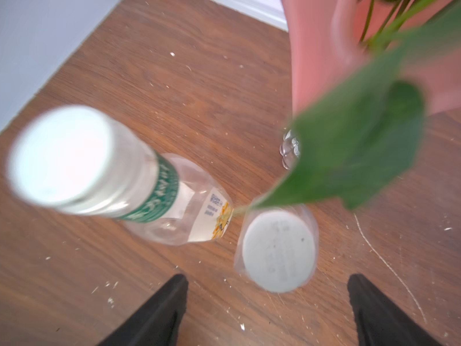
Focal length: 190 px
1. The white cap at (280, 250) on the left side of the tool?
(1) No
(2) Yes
(1) No
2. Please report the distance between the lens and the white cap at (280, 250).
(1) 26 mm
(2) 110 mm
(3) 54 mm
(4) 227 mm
(2) 110 mm
